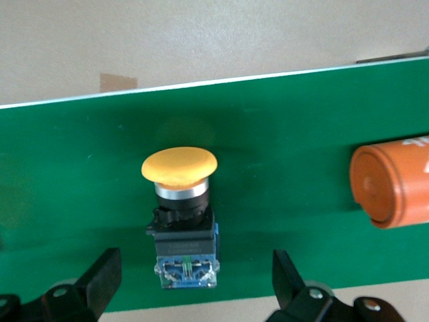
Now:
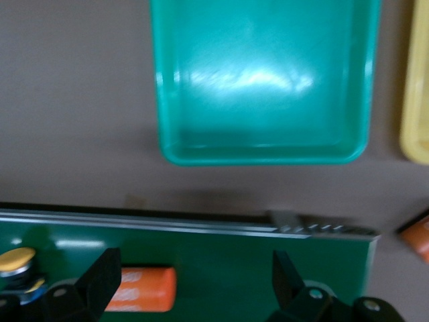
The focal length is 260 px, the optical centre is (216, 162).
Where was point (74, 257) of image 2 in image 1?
[12, 184]
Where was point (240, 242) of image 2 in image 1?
[351, 87]
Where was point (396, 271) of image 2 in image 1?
out of view
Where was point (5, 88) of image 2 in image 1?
out of view
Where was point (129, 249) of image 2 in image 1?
[120, 146]
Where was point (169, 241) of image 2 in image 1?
[203, 110]
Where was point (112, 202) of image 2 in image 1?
[79, 94]
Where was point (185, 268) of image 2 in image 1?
[241, 166]
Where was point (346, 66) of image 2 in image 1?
out of view
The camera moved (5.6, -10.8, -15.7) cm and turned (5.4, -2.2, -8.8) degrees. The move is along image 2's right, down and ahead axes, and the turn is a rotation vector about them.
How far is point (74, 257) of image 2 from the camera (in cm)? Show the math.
Match in image 1: (12, 184)
Lens distortion: small
Without the rotation = (12, 184) rotated by (-5.4, 2.2, 8.8) degrees = (24, 178)
Disparity in y = 178 - 257 = -79 px
Pixels from centre = 178 - 162 = 16 px
Depth = (focal length * move down - pixels from centre * move ahead) / disparity = (260 * (-10.8) - 16 * (-15.7)) / (-79) = (-2808 - (-251.2)) / (-79) = -2556.8 / (-79) = 32.4 cm
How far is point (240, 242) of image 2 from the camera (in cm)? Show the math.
Match in image 1: (351, 87)
Lens distortion: small
Without the rotation = (351, 87) rotated by (-5.4, 2.2, 8.8) degrees = (369, 134)
Disparity in x = 369 - 240 = 129 px
Pixels from centre = 369 - 216 = 153 px
Depth = (focal length * move right - pixels from centre * move ahead) / disparity = (260 * 5.6 - 153 * (-15.7)) / 129 = (1456 - (-2402.1)) / 129 = 3858.1 / 129 = 29.9 cm
